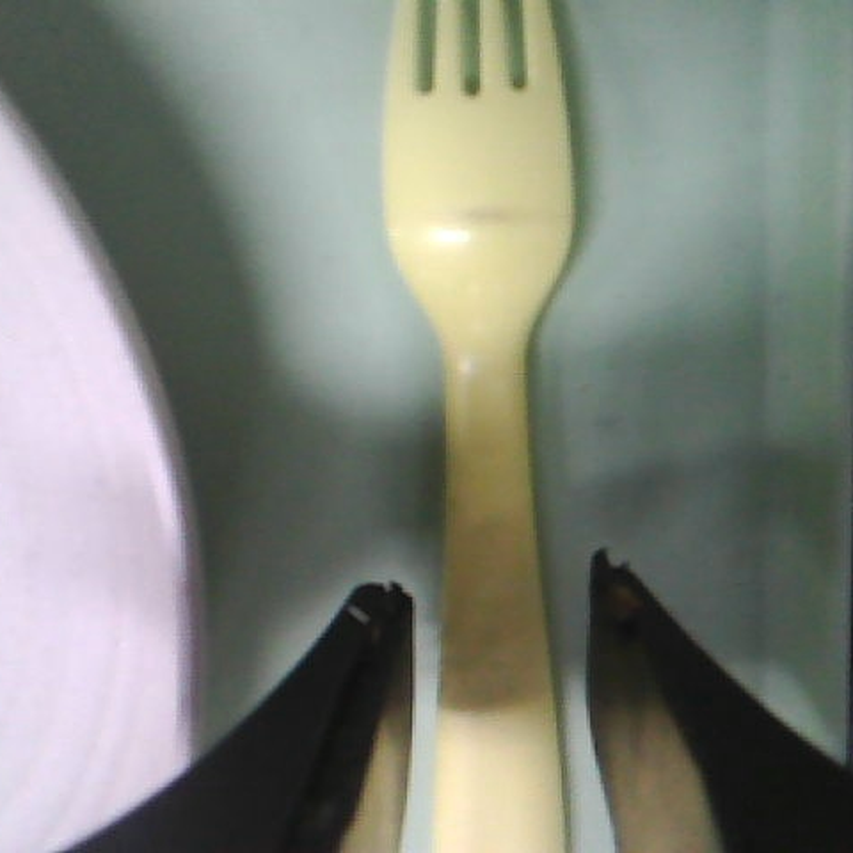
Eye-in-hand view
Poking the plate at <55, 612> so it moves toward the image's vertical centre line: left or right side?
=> Left
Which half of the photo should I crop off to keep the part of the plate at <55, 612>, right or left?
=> Right
